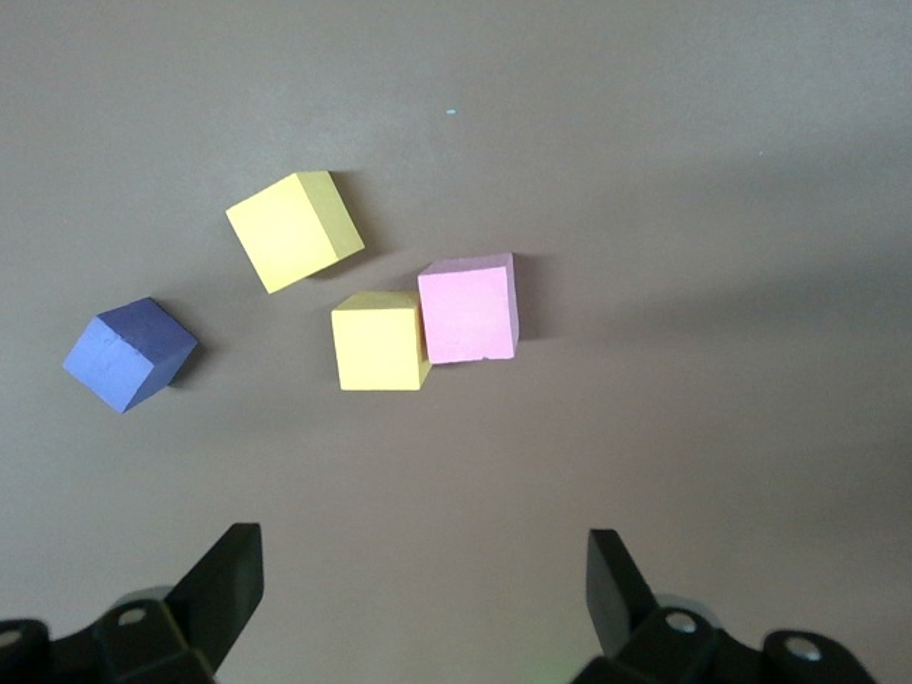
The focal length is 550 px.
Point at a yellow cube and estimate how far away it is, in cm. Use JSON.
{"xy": [295, 228], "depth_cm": 37.2}
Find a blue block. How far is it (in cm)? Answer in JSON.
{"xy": [134, 348], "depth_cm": 42.2}
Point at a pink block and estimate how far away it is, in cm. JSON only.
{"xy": [470, 314], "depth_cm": 37.4}
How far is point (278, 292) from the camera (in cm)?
45.4
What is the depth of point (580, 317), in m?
0.425
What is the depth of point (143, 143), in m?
0.430
